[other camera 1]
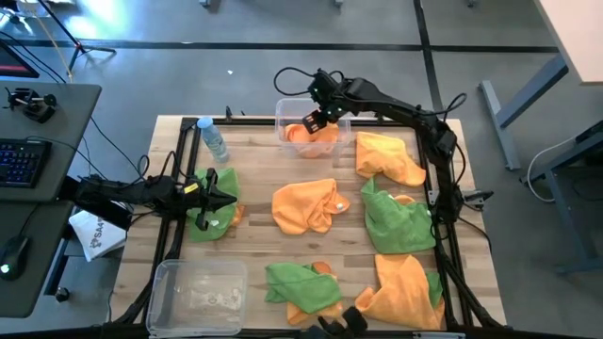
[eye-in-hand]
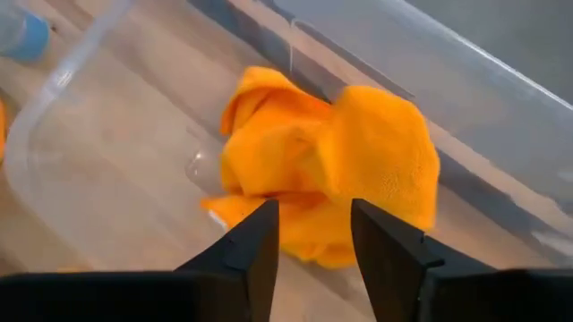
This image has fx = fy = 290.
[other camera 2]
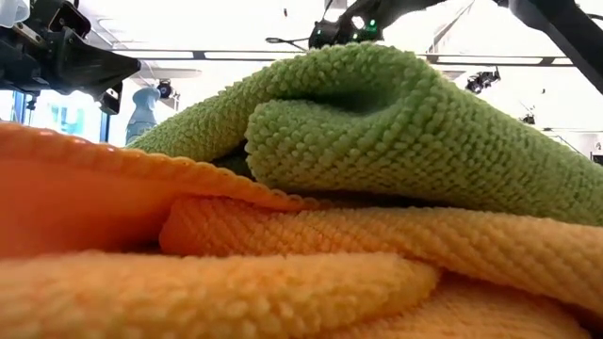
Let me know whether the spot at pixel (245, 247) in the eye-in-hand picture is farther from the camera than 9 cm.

no

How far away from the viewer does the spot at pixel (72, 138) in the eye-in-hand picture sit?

30.0 cm

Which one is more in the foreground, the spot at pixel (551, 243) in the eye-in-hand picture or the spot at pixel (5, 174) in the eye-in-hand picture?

the spot at pixel (551, 243) in the eye-in-hand picture

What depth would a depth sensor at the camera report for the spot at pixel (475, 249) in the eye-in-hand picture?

26.0 cm

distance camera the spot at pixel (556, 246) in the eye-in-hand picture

25.2 cm

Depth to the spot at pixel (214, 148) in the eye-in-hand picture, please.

28.7 cm

